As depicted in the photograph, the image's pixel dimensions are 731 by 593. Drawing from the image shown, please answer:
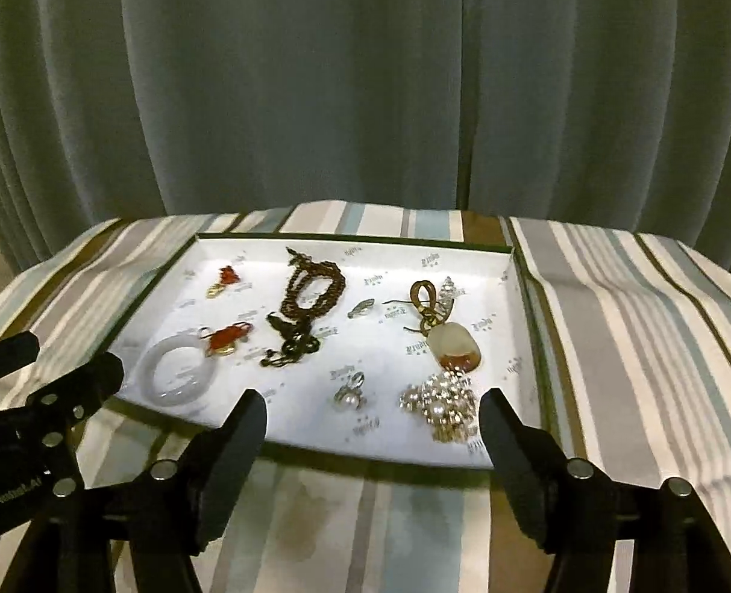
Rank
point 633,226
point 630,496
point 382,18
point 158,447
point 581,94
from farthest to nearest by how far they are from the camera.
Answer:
point 633,226, point 581,94, point 382,18, point 158,447, point 630,496

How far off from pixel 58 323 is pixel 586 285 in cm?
58.7

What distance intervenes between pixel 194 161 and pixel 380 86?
1.367 feet

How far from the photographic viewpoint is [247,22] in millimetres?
495

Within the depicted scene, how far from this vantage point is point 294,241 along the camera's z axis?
353 millimetres

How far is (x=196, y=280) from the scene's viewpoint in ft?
1.181

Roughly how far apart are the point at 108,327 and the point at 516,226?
487 millimetres

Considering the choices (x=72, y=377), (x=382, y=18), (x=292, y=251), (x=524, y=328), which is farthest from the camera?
(x=382, y=18)

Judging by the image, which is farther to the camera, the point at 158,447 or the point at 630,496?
the point at 158,447

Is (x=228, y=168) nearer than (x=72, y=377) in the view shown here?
No

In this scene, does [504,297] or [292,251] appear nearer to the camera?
[504,297]

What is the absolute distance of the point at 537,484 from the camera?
6.8cm

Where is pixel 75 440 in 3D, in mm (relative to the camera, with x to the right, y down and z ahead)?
(-234, 114, 212)

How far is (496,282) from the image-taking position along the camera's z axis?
329mm

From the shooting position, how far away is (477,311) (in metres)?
0.303

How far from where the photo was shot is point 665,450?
179 mm

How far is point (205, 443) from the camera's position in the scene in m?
0.082

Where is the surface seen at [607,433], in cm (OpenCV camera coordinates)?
(16.5, 9.3, 20.1)

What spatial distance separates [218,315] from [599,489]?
317 mm

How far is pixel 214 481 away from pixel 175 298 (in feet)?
1.016

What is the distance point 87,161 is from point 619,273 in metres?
1.066

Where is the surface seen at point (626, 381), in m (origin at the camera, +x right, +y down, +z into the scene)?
(0.204, 0.066, 0.231)

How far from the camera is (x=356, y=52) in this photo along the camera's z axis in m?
0.520
